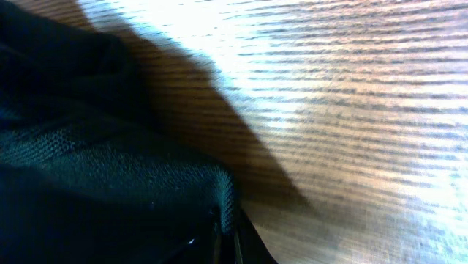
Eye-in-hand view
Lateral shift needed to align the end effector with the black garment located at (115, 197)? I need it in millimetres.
44 millimetres to the left
